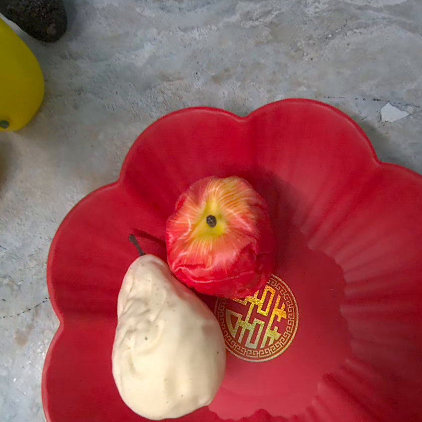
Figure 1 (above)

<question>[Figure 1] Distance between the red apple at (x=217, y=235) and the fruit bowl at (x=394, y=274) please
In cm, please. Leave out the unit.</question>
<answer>11.9</answer>
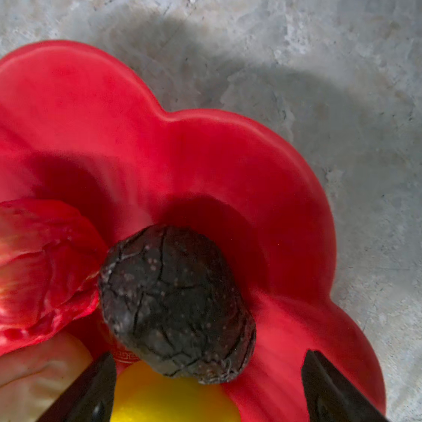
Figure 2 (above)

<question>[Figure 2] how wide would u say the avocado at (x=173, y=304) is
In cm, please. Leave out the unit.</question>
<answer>5.3</answer>
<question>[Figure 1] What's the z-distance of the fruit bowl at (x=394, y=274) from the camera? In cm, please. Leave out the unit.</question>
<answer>21.8</answer>
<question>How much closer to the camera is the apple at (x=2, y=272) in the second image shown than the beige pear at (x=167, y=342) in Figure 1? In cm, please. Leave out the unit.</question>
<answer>8.1</answer>
